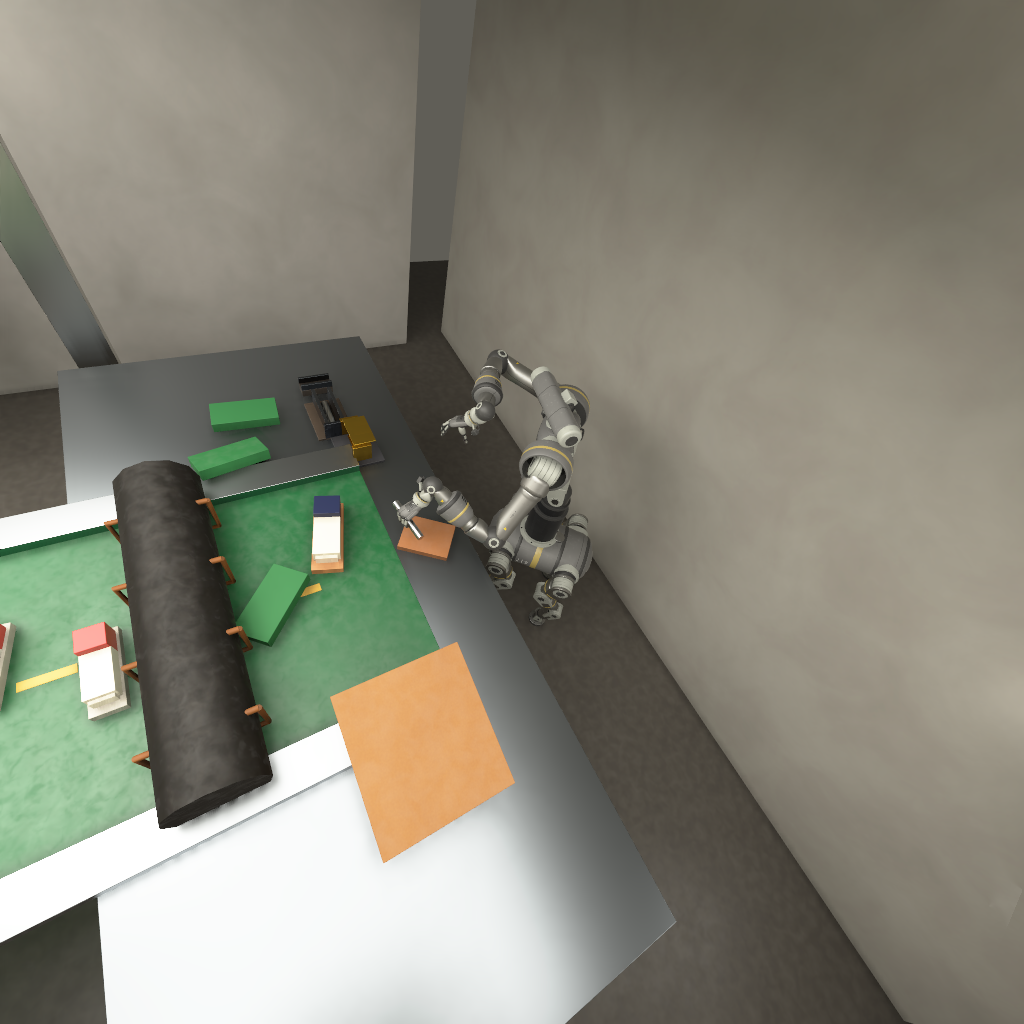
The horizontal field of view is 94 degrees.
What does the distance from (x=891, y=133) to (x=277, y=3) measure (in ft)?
8.429

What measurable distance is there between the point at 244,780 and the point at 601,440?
214.0 centimetres

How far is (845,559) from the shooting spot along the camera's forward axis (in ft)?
5.444

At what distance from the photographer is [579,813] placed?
1477 millimetres

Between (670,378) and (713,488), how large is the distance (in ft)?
1.708

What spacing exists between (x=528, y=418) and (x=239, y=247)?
199.7cm

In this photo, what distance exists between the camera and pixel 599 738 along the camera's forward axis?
2.383 m

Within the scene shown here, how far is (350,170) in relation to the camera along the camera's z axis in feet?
9.033

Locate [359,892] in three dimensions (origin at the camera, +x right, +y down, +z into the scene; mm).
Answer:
(-405, 1011, 1259)

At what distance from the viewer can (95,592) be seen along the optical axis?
1544 mm

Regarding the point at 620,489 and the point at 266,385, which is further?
the point at 620,489

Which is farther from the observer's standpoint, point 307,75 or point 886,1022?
point 307,75

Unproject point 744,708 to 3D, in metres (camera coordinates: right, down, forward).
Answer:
(1.111, 0.939, 2.264)

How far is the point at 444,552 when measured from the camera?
188.7cm

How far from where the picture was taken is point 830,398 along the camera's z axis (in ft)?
5.107

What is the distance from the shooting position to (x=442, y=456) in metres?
3.254

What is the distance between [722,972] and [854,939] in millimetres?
656

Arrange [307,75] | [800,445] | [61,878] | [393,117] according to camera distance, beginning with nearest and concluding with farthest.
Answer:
[61,878], [800,445], [307,75], [393,117]

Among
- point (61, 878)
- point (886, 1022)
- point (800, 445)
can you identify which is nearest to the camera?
point (61, 878)

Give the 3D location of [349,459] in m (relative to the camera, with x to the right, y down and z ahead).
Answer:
(-0.698, -0.226, 2.036)

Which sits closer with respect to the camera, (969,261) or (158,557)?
(969,261)

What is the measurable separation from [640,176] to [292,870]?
2.668 m

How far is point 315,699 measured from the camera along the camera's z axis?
149.9 centimetres
